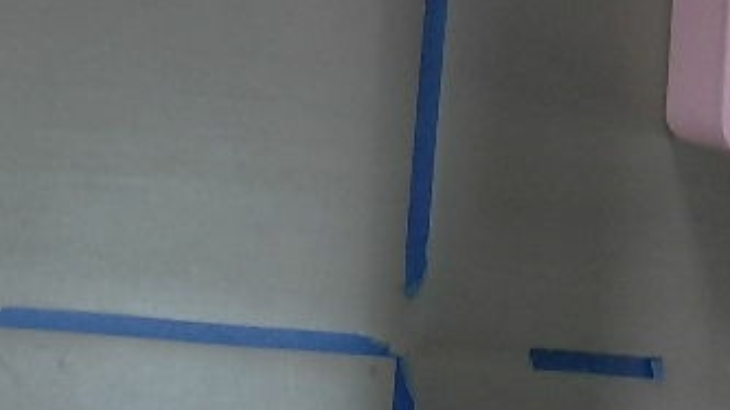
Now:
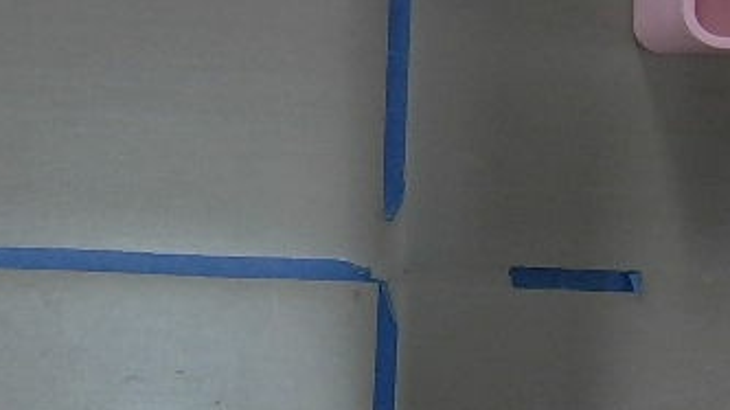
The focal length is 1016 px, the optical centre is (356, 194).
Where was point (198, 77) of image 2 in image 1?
[223, 146]
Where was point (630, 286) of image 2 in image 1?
[650, 372]
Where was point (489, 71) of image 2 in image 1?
[518, 152]
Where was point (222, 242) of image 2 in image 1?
[241, 312]
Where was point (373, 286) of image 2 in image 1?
[391, 361]
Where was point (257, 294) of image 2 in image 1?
[274, 366]
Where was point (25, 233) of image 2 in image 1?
[43, 294]
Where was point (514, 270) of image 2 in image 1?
[534, 352]
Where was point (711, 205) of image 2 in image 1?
out of view
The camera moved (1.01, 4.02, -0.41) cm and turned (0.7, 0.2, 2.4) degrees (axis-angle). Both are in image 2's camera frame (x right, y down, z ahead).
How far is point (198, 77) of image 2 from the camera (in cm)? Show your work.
In image 1: (223, 146)
Lens distortion: small
With the camera's turn undone = (223, 146) rotated by (-0.7, -0.2, -2.4) degrees = (218, 164)
Shift in y = 164 - 77 = 87 px
Pixels from centre = 164 - 194 = -30 px
Depth = (focal length × move down - pixels from centre × move ahead) / shift = (1016 × 4.02 - (-30) × (-0.41)) / 87 = (4084.32 - 12.3) / 87 = 4072.02 / 87 = 46.8 cm
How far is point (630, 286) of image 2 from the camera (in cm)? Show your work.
In image 1: (650, 372)
Lens distortion: small
With the camera's turn undone = (650, 372) rotated by (-0.7, -0.2, -2.4) degrees = (654, 372)
Shift in y = 372 - 286 = 86 px
Pixels from centre = 372 - 194 = 178 px
Depth = (focal length × move down - pixels from centre × move ahead) / shift = (1016 × 4.02 - 178 × (-0.41)) / 86 = (4084.32 - (-72.98)) / 86 = 4157.3 / 86 = 48.3 cm
